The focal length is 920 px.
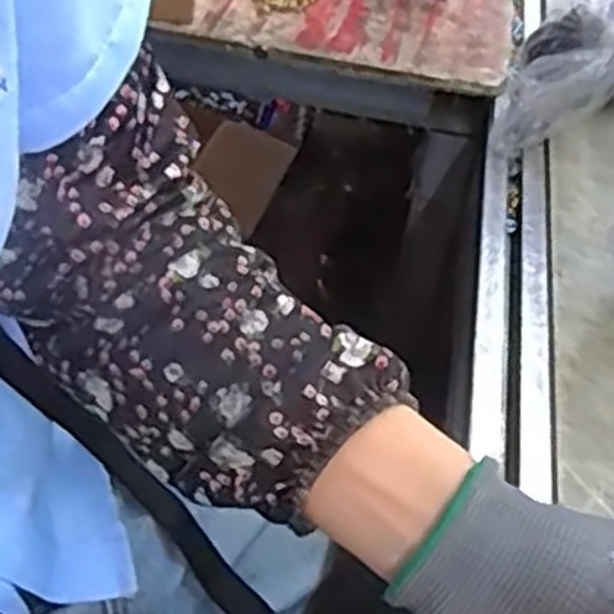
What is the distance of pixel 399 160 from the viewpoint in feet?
4.102

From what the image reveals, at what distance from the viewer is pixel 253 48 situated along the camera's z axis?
0.659 metres

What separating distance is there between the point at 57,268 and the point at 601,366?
0.912 feet

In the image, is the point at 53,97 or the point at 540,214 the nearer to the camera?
the point at 53,97

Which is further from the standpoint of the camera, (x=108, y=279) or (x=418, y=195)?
(x=418, y=195)

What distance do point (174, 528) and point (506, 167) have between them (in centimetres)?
32.1

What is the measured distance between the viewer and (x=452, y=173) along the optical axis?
72.0 centimetres

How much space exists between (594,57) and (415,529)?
0.382 m

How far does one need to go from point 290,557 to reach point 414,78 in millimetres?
337

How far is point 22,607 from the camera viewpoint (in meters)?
0.396

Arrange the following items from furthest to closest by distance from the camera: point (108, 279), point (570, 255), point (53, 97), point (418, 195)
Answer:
point (418, 195) > point (570, 255) > point (108, 279) > point (53, 97)

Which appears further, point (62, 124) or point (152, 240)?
point (152, 240)

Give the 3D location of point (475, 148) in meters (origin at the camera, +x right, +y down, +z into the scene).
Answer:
(0.129, -0.120, 0.699)

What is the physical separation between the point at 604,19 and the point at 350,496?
38.6cm

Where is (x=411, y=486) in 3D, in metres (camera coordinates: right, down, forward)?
(0.036, 0.062, 0.316)

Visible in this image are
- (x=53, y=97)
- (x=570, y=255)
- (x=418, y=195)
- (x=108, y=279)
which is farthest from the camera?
(x=418, y=195)

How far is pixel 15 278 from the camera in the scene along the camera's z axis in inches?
15.25

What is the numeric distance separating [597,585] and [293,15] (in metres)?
0.516

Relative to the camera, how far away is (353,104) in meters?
0.687

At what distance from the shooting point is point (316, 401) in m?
0.327

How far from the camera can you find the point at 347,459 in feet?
1.065

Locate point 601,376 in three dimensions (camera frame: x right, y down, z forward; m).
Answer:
(0.154, 0.036, 0.472)

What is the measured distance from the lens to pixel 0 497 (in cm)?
38.7
